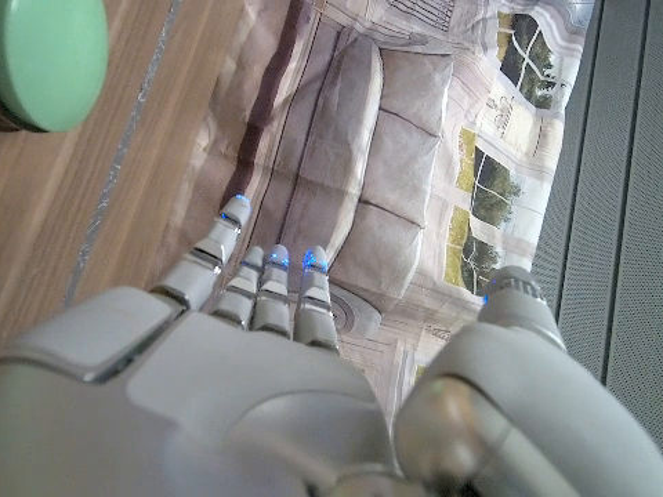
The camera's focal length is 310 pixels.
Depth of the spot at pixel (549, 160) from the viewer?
33.0 in
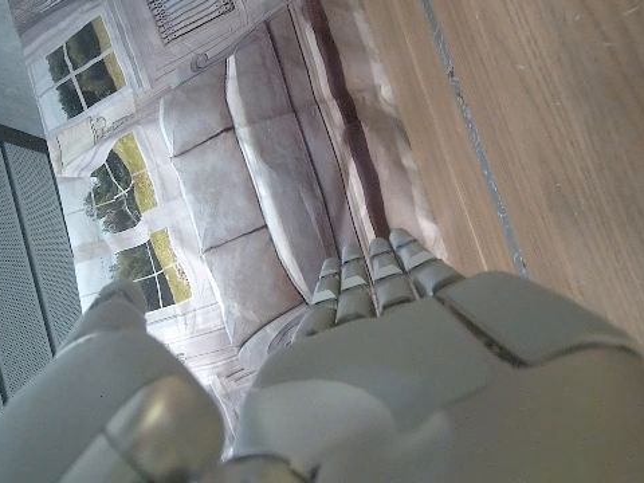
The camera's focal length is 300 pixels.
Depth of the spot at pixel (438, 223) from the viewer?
22.1 in
